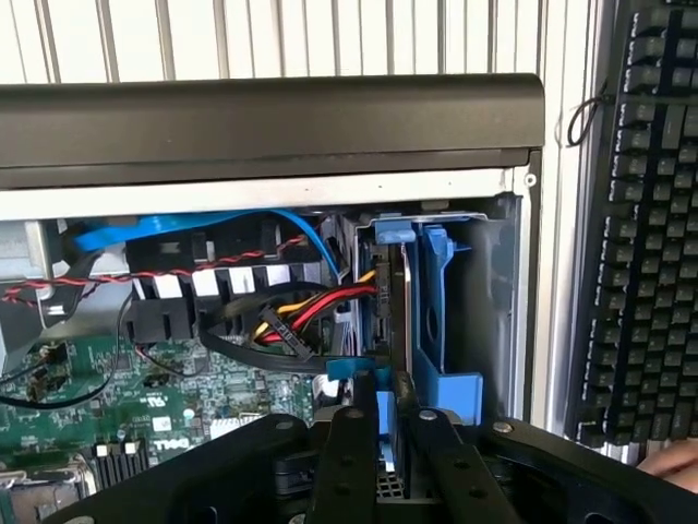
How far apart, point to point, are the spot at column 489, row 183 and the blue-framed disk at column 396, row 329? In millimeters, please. 76 millimeters
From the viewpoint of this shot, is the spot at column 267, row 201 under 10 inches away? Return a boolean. True
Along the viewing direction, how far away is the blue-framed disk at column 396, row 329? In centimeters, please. 20.0 centimeters
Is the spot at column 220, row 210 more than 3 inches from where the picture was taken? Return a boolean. True
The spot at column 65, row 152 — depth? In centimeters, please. 15.3 centimeters
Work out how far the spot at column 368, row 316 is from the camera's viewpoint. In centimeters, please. 20.4 centimeters
